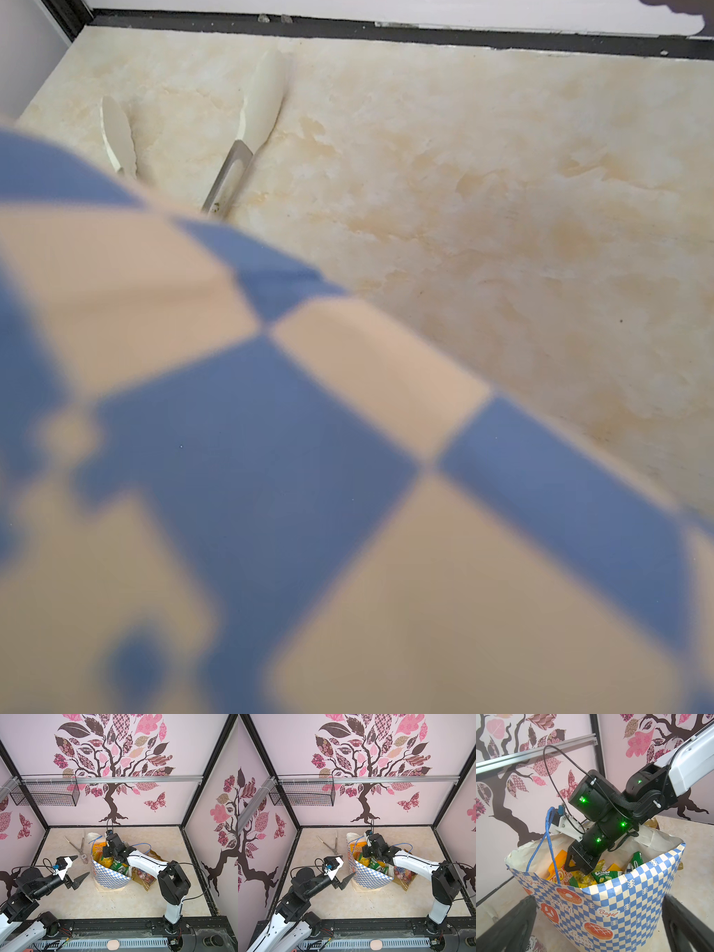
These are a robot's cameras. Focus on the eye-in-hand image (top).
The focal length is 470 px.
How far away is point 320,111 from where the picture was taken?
0.37m

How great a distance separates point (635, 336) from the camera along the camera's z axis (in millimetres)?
270

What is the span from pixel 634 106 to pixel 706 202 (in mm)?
78

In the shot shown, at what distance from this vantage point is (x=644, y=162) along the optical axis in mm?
305

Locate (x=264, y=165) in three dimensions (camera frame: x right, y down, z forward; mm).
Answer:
(-76, -144, 362)

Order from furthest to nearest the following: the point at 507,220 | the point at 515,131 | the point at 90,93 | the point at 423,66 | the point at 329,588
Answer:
1. the point at 90,93
2. the point at 423,66
3. the point at 515,131
4. the point at 507,220
5. the point at 329,588

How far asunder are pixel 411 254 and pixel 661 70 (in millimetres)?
200

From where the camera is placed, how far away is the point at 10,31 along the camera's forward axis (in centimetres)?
46.9

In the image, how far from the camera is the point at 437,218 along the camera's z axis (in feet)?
1.04

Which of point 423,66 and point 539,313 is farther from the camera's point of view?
point 423,66

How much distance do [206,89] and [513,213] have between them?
29.3 cm

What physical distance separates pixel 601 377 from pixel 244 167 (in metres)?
0.28

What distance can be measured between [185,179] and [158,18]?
243 mm

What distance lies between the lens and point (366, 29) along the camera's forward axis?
0.41 metres

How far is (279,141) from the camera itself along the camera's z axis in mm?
368

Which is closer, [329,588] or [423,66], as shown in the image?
[329,588]

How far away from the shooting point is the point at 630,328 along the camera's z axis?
0.27 m

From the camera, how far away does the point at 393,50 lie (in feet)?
1.24

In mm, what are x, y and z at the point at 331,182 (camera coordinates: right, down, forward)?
(-21, -123, 343)

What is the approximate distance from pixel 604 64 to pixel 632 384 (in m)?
0.22

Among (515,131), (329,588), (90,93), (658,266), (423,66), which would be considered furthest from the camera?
(90,93)

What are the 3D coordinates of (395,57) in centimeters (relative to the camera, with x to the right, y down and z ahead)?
(2.9, -22.7, 37.5)

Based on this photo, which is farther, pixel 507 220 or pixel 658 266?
pixel 507 220
